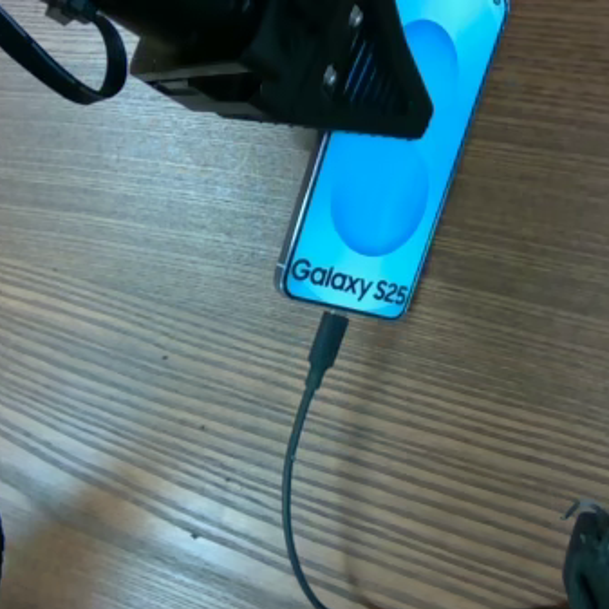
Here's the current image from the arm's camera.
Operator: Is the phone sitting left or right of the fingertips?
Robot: Hmm, right.
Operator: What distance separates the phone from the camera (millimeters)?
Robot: I'd estimate 272 mm.
